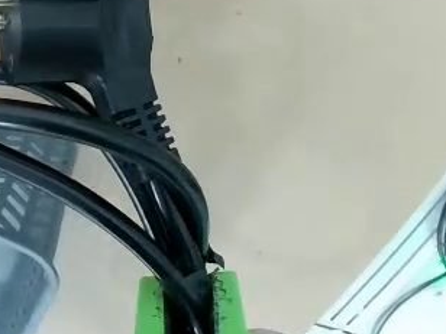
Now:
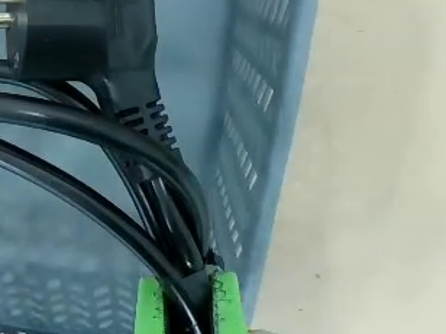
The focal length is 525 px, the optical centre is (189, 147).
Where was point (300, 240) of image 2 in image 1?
[80, 323]
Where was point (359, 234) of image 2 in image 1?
out of view
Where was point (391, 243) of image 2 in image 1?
out of view
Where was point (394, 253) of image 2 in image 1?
out of view
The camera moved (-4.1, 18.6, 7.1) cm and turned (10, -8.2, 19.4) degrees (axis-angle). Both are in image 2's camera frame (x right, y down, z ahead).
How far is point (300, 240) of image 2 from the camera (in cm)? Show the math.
Match in image 1: (80, 323)
Lens distortion: too large to triangulate
Depth by eye ≈ 35.3 cm
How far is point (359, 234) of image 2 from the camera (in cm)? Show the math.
Match in image 1: out of view, so can't triangulate
Depth by eye ≈ 35.4 cm
